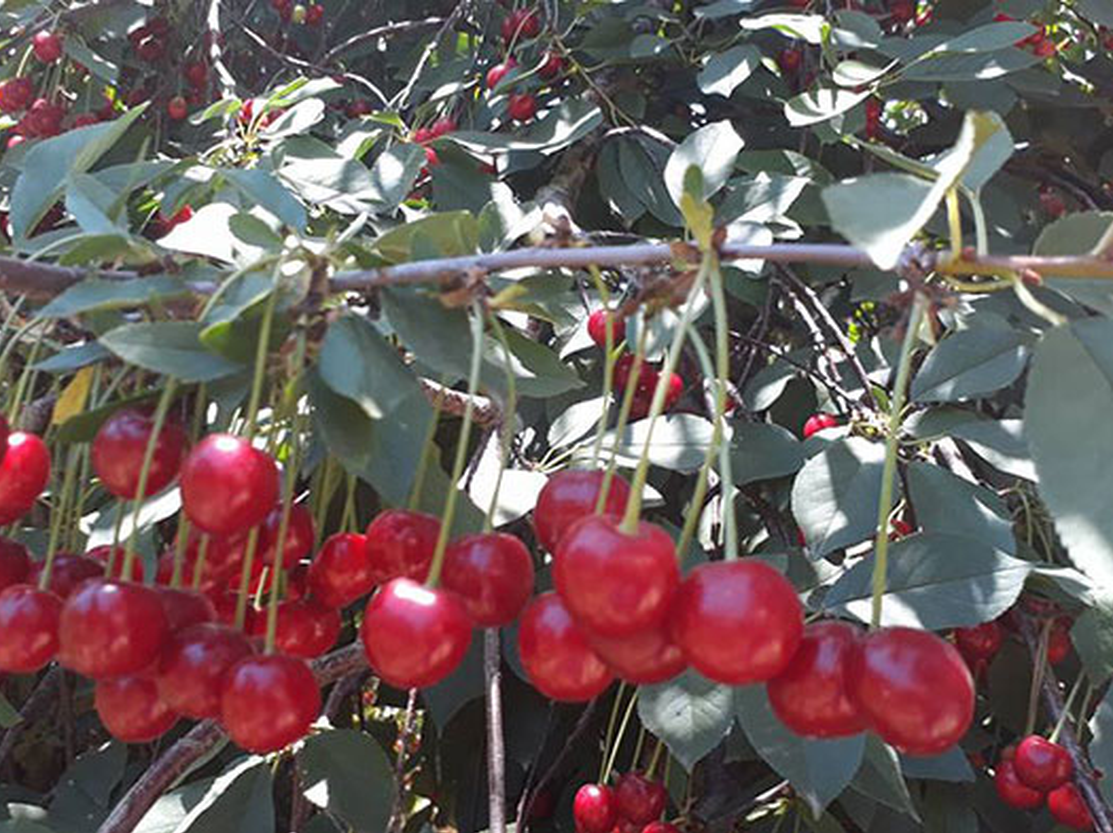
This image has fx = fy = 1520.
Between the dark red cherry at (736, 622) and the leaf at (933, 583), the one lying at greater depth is the leaf.
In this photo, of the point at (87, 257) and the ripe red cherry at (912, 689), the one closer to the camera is the ripe red cherry at (912, 689).
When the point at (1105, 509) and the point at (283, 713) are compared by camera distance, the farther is the point at (283, 713).
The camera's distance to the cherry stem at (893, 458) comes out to 0.244m.
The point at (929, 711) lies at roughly 0.241m from the camera.
